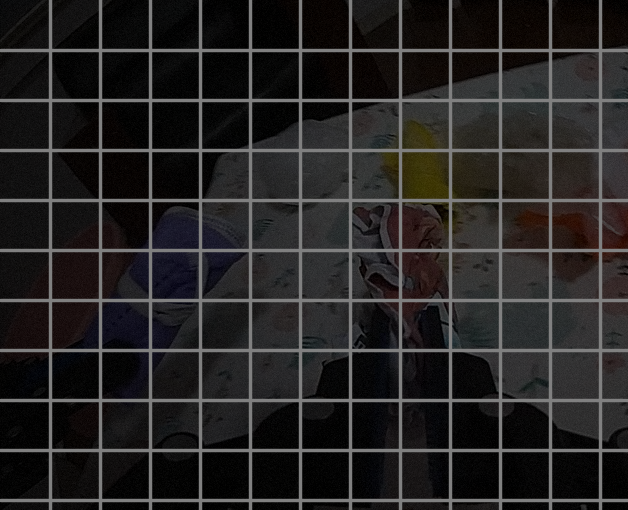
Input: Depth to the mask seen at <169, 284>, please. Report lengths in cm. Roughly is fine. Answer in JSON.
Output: {"result_cm": 19}
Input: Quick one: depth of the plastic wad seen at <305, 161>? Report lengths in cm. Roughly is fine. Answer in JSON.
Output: {"result_cm": 30}
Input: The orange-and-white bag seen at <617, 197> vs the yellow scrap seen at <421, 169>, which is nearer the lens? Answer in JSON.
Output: {"result": "orange-and-white bag"}
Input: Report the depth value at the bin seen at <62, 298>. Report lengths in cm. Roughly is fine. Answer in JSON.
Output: {"result_cm": 49}
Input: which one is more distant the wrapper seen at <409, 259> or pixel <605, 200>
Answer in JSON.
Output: {"result": "pixel <605, 200>"}
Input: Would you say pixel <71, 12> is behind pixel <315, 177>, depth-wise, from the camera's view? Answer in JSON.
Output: {"result": true}
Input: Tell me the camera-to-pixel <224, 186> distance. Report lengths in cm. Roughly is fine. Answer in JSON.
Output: {"result_cm": 41}
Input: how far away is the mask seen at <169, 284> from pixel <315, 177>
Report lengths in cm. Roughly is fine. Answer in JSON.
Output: {"result_cm": 15}
